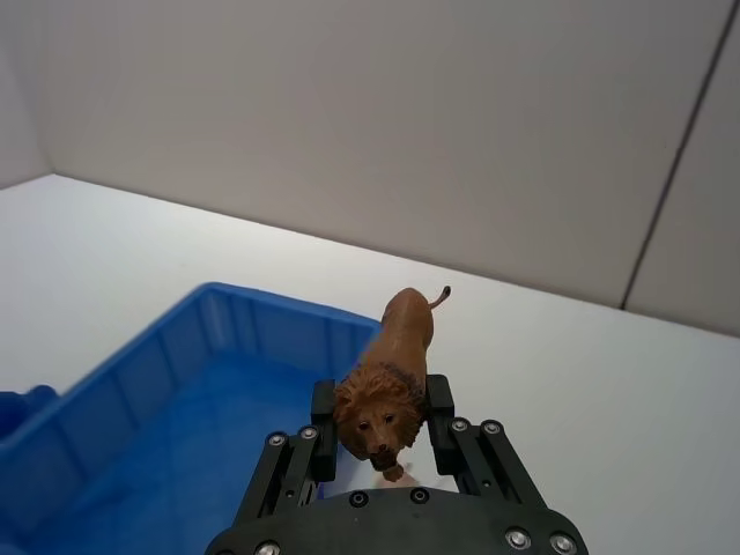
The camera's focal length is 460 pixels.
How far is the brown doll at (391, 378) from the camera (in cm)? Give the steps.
Actual size: about 2.6 cm
Edge pixels: (351, 370), (425, 385)
Size in the image = sqrt((425 - 351)^2 + (385 - 370)^2) = 76 px
Distance = focal length * actual size / size in the image = 460 * 2.6 / 76 = 15.7 cm
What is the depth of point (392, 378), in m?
0.15
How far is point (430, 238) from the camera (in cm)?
56.8
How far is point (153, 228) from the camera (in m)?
0.65
